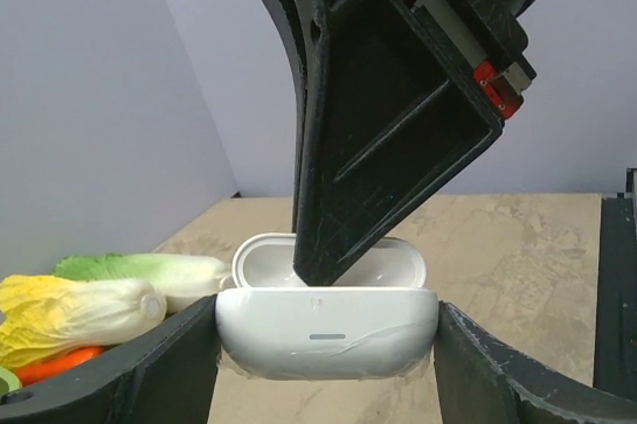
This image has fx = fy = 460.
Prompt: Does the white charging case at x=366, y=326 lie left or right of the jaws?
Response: right

